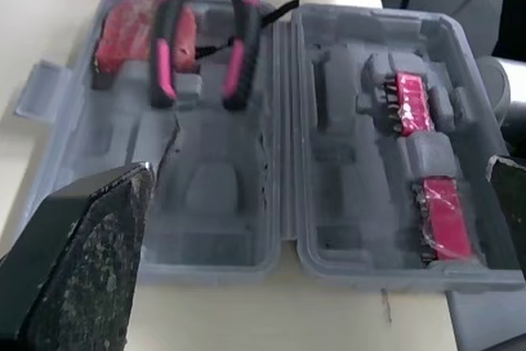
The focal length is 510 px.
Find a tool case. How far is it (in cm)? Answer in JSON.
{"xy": [302, 168], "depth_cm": 26.0}
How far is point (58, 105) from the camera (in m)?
0.278
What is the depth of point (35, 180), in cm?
24.8
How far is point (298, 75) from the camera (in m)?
0.304
